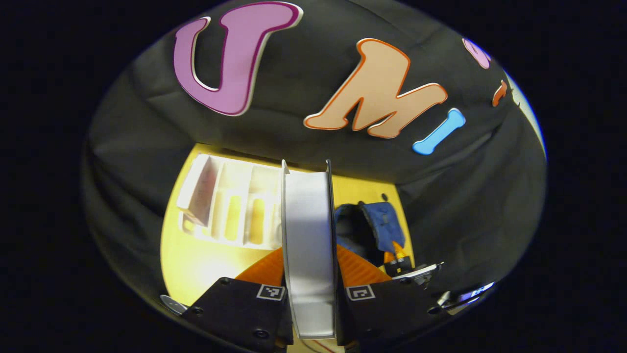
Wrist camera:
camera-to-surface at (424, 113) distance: 32 cm
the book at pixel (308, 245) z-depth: 10 cm
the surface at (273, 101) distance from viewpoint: 29 cm
